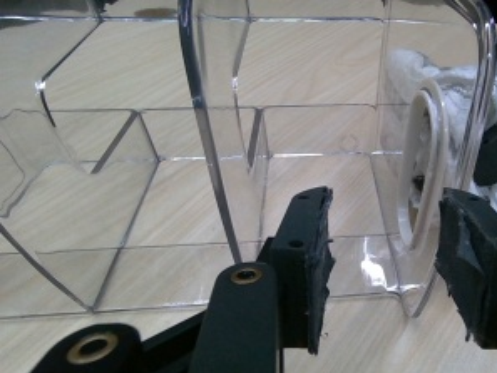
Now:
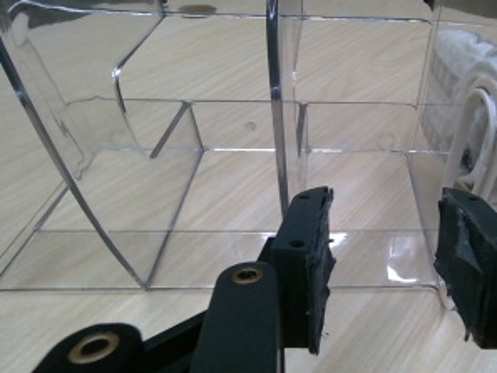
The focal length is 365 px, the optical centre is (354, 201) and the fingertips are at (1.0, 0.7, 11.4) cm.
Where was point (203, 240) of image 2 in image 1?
[157, 255]
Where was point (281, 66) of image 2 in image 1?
[205, 74]
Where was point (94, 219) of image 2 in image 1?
[17, 245]
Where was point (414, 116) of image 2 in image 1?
[375, 116]
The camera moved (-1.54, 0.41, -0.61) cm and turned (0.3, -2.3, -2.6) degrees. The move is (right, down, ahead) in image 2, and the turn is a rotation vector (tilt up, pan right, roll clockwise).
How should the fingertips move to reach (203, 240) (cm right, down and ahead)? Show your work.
Same point in image 1: (157, 255)
Lens distortion: small
With the camera's turn undone = (157, 255) rotated by (-0.3, 2.3, 2.6) degrees = (173, 247)
Disparity in x = 173 - 203 = -30 px
Pixels from centre = 173 - 354 = -181 px
Depth = (focal length * move right - pixels from centre * move ahead) / disparity = (365 * (-1.54) - (-181) * (-0.61)) / (-30) = (-562.1 - 110.41) / (-30) = -672.51 / (-30) = 22.4 cm
Right of the camera = (x - centre x) * depth / focal length = (203 - 354) * 22.4 / 365 = -9.3 cm
Down from the camera = (y - centre y) * depth / focal length = (240 - 201) * 22.4 / 365 = 2.4 cm
From the fingertips = (right, down, depth) - fingertips = (-9.3, 2.4, 22.4) - (1.0, 0.7, 11.4) = (-10.3, 1.7, 11.0) cm
Between the fingers? no
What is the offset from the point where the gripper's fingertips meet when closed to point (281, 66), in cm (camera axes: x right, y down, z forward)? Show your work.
Same point in image 1: (205, 74)
Lens distortion: small
With the camera's turn undone = (205, 74) rotated by (-0.3, 2.3, 2.6) degrees = (228, 72)
Disparity in x = 228 - 281 = -53 px
Pixels from centre = 228 - 354 = -126 px
Depth = (focal length * move right - pixels from centre * move ahead) / disparity = (365 * (-1.54) - (-126) * (-0.61)) / (-53) = (-562.1 - 76.86) / (-53) = -638.96 / (-53) = 12.1 cm
Right of the camera = (x - centre x) * depth / focal length = (281 - 354) * 12.1 / 365 = -2.4 cm
Down from the camera = (y - centre y) * depth / focal length = (66 - 201) * 12.1 / 365 = -4.5 cm
From the fingertips = (right, down, depth) - fingertips = (-2.4, -4.5, 12.1) - (1.0, 0.7, 11.4) = (-3.4, -5.2, 0.7) cm
Between the fingers? no
